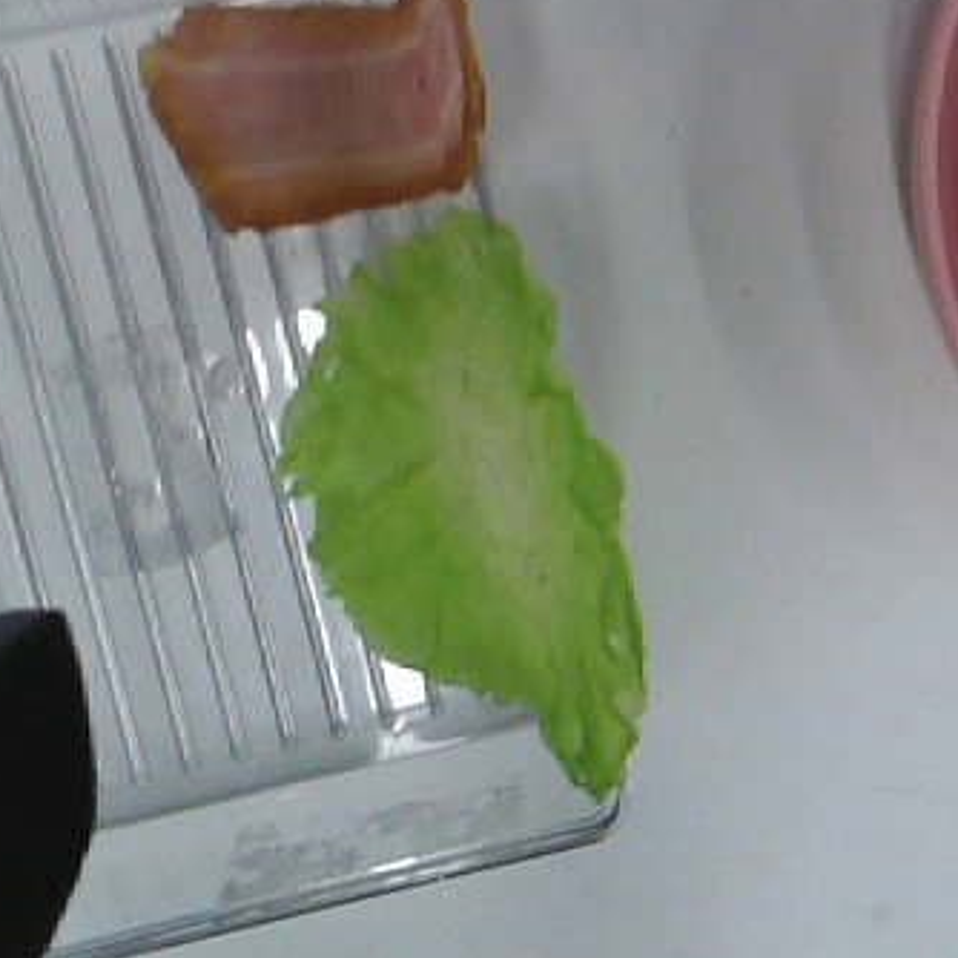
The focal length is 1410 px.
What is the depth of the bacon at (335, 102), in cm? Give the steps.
Physical size ≈ 4.5 cm
Edge pixels: (295, 7), (379, 205)
Size in pixels = √((379 − 295)² + (205 − 7)²) = 215 px
Distance = focal length × physical size / size in pixels = 1410 × 4.5 / 215 = 29.5 cm
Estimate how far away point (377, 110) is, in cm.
30.0
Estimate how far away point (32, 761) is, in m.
0.109
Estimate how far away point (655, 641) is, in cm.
32.2
